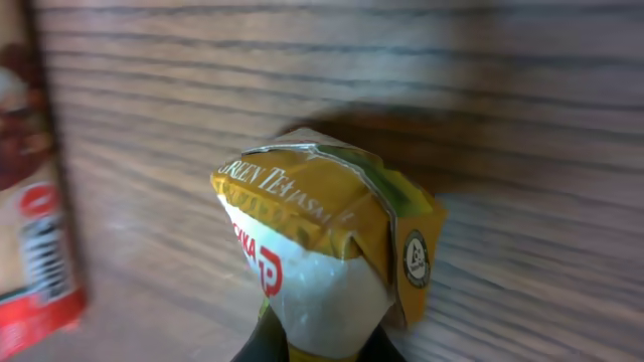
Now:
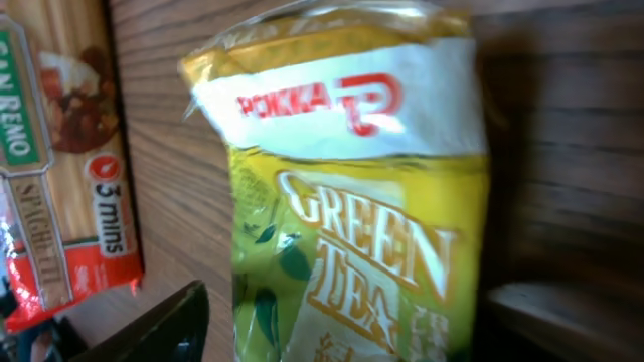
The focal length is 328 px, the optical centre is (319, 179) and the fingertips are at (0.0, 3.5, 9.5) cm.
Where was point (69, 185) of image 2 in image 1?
out of view
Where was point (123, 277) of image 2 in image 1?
[68, 318]
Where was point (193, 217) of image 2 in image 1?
[186, 254]
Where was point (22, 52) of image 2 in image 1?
out of view
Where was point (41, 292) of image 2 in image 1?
out of view
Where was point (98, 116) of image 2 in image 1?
[24, 137]
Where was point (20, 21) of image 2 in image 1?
out of view
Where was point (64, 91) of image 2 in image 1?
out of view
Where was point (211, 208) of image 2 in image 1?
[218, 248]
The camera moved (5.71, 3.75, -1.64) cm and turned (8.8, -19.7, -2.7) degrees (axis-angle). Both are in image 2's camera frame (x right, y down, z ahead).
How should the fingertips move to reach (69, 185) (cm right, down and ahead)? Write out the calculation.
Match in image 1: out of view, so can't triangulate
Estimated depth ≈ 18.7 cm
Right of the camera ≈ -14.4 cm
Down from the camera ≈ 0.3 cm
Offset = (right, down, depth) − fingertips = (-14.4, 0.3, 18.7) − (0.0, 3.5, 9.5) = (-14.4, -3.2, 9.2) cm
Would the fingertips close on that exact spot? no
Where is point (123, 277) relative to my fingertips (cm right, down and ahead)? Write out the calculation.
Match in image 1: (68, 318)
Lens distortion: small
Corrected for the turn = (68, 318) rotated by (-8.8, 19.7, 2.7) degrees = (198, 342)
Disparity in x = 198 − 123 = 75 px
Pixels from centre = 198 − 319 = -121 px
Depth = (focal length × move right − pixels from centre × move ahead) ÷ disparity = (328 × 5.71 − (-121) × (-1.64)) ÷ 75 = (1872.88 − 198.44) ÷ 75 = 1674.44 ÷ 75 = 22.3 cm
Right of the camera ≈ -13.5 cm
Down from the camera ≈ 6.7 cm
Offset = (right, down, depth) − fingertips = (-13.5, 6.7, 22.3) − (0.0, 3.5, 9.5) = (-13.5, 3.2, 12.8) cm
Would the fingertips close on that exact spot? no
